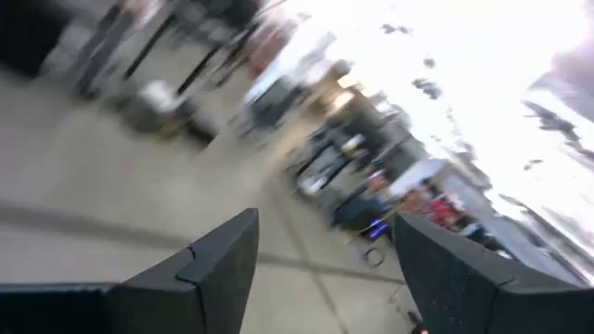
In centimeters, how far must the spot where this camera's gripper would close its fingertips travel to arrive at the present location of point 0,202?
180.1

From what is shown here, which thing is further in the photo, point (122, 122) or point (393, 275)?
point (393, 275)

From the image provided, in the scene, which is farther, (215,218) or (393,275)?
(393,275)

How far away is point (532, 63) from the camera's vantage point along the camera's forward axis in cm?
278.8

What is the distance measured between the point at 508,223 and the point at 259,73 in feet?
13.79

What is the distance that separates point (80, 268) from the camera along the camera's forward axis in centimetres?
135.1

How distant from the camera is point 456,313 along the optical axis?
0.07 meters

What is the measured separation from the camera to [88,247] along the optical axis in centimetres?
145.5

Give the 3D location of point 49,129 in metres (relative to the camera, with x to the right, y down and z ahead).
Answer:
(-1.532, -0.248, 1.821)

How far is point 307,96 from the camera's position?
4.65 metres

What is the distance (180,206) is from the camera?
2197 mm

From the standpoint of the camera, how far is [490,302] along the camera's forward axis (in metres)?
0.06

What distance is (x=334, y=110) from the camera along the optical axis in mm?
4702

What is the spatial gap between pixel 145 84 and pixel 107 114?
0.73 metres

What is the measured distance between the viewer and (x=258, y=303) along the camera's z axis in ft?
6.68

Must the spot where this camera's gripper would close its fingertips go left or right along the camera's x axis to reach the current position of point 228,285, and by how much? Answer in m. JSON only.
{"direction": "left", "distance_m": 0.028}

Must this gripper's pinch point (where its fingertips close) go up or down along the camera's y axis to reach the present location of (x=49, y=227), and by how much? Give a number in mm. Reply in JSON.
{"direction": "down", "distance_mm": 251}

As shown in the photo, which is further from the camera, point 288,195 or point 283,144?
point 283,144

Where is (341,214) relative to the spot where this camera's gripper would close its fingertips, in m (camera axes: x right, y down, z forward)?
(0.589, 0.631, 4.242)

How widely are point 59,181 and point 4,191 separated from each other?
0.26 m

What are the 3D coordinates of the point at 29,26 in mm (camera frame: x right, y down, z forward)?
(-1639, -869, 1807)

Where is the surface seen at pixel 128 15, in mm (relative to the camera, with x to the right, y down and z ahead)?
(-1218, -1100, 2116)

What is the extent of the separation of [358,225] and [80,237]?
361.7 centimetres

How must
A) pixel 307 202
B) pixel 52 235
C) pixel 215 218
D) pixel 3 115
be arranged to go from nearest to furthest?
pixel 52 235, pixel 3 115, pixel 215 218, pixel 307 202

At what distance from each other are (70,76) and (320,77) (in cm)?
317.1

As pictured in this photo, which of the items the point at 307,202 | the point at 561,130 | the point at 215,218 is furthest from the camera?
the point at 307,202

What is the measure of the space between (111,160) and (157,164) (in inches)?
14.65
